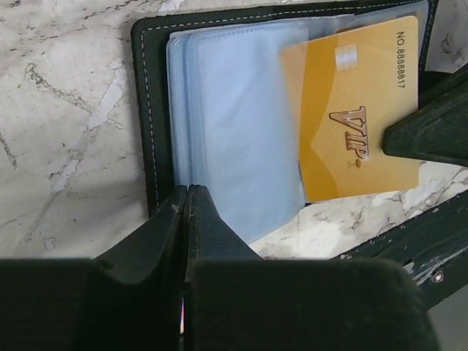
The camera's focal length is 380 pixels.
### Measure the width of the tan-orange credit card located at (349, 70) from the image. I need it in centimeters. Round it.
5 cm wide.

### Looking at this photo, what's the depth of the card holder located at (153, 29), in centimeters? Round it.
That's 13 cm.

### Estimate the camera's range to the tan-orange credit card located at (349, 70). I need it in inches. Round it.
Estimated at 6 in.

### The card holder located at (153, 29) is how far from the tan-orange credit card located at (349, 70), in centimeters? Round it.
About 8 cm, straight-line.

